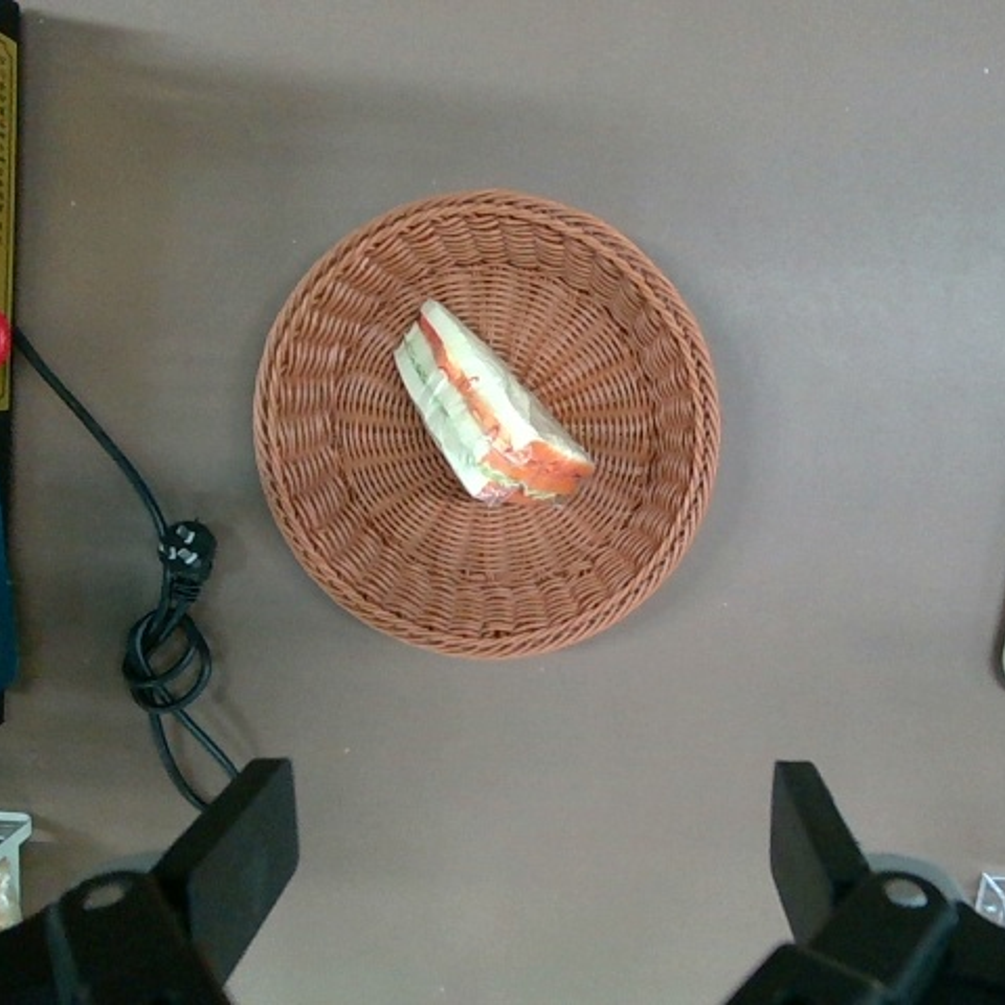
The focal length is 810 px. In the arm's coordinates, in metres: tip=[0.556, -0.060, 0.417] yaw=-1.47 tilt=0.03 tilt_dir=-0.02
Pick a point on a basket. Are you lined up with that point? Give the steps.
Basket: pixel (331, 526)
Where the gripper would land: (577, 509)
Gap right in the image ≈ -0.162 m
Gap up in the image ≈ -0.007 m
Image right, in the arm's axes = (cos(yaw), sin(yaw)) = (cos(-1.47), sin(-1.47)) = (0.101, -0.995)
Image up, in the arm's axes = (-sin(yaw), cos(yaw)) = (0.995, 0.101)
Move = gap right * image right + gap up * image up = -0.162 * (0.101, -0.995) + (-0.007) * (0.995, 0.101) = (-0.023, 0.160) m
New position = tip + move = (0.556, -0.060) + (-0.023, 0.160) = (0.533, 0.100) m
Length of the move = sqrt((-0.023)^2 + 0.160^2) = 0.162 m
Lined up (within 0.02 m)? 0.162 >= 0.02, so no
